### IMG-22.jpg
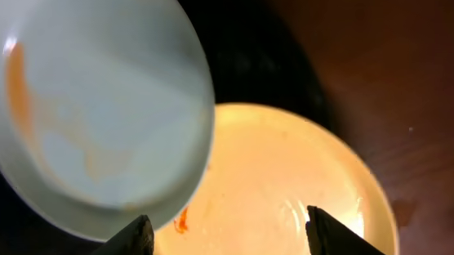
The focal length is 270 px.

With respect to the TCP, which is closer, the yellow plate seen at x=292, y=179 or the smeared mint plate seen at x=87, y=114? the yellow plate
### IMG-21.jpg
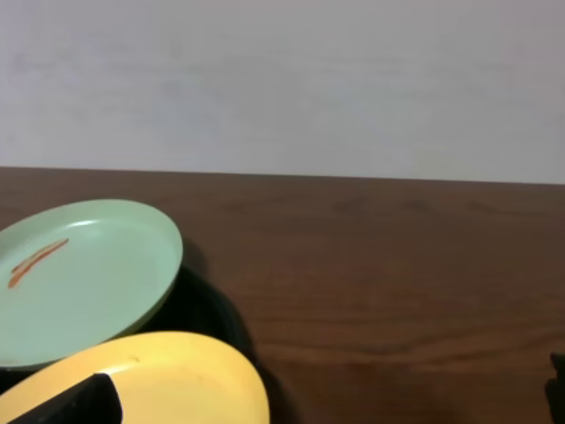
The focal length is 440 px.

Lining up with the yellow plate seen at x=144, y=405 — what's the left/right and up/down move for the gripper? left 10.7cm, then down 12.6cm
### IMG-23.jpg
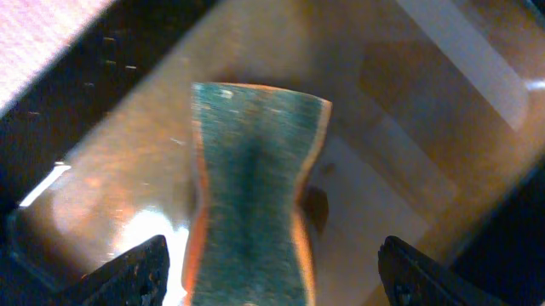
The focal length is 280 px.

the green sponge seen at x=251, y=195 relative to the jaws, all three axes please left 0.8cm, then up 1.4cm, then forward 1.4cm
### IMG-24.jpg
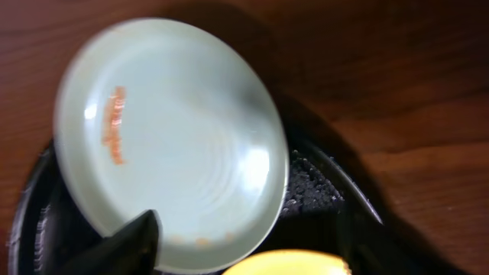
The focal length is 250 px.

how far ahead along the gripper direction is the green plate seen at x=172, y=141 10.0cm
